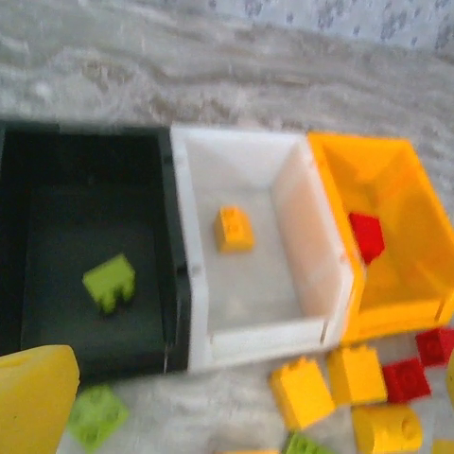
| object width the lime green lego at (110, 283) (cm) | 3 |
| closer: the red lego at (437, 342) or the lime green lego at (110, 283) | lime green lego |
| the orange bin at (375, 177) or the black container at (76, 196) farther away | orange bin |
